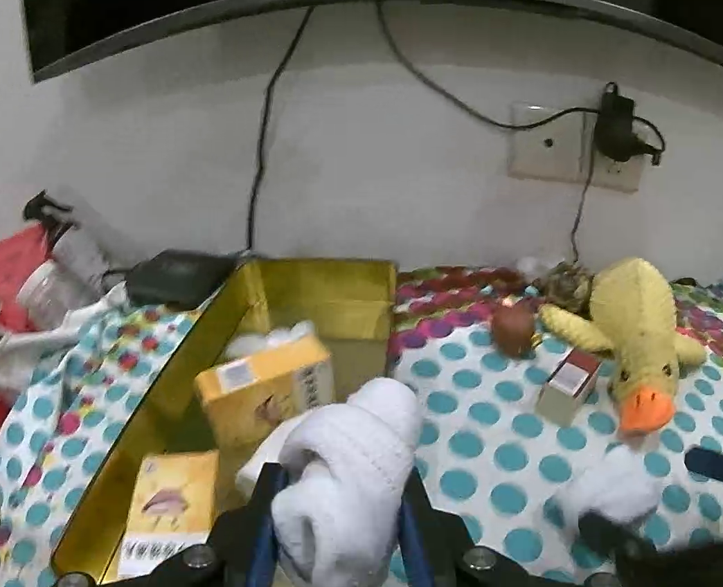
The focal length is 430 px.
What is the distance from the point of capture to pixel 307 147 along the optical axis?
0.458 meters

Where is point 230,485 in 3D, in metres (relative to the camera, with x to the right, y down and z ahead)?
(-0.083, 0.120, 0.240)

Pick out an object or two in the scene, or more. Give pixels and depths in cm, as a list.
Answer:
- box (179,396): 28.9 cm

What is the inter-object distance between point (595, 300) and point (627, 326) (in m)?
0.057

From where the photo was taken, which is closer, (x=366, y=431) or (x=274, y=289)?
(x=366, y=431)

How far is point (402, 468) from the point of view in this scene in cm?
10.0

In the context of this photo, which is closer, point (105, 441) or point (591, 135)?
point (105, 441)

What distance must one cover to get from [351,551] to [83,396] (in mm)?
347

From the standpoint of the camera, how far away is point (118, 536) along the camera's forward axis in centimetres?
19.4

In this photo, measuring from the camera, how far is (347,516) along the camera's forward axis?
9.0cm

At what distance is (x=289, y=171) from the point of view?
47.4 cm

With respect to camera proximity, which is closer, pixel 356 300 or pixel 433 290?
pixel 356 300

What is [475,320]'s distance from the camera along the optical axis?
1.327 feet

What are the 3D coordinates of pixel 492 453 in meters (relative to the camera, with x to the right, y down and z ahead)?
(0.091, 0.106, 0.266)

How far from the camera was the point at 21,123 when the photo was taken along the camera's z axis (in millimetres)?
435

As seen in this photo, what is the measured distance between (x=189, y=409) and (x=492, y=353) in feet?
0.848

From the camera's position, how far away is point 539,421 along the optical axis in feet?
0.942

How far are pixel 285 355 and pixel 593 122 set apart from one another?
0.411 m
